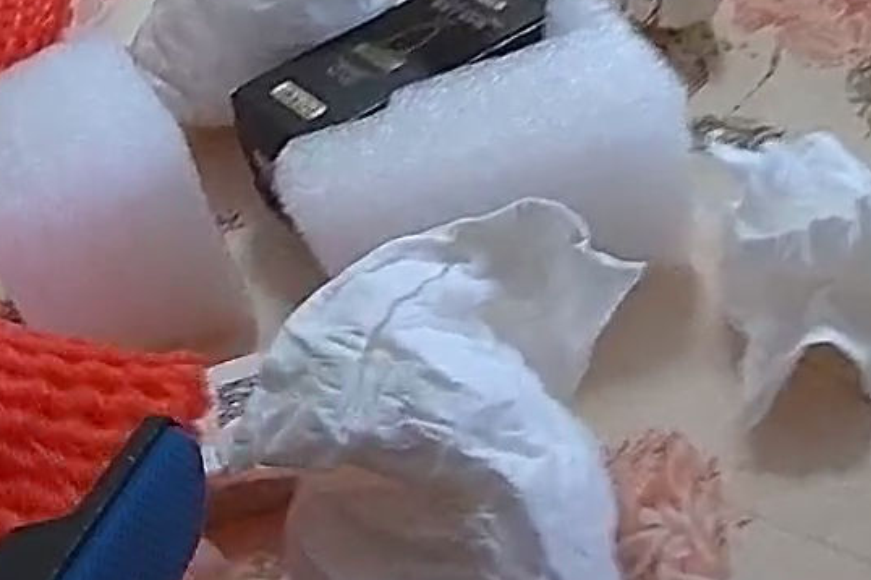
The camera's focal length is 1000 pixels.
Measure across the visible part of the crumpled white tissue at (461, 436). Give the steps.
True size ≈ 5.8 cm
Endpoints: (226, 426), (598, 443)
Apparent size = √((598 - 226)² + (443 - 426)²) = 372 px
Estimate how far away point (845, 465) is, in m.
0.192
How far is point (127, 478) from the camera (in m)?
0.099
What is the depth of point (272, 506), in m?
0.193
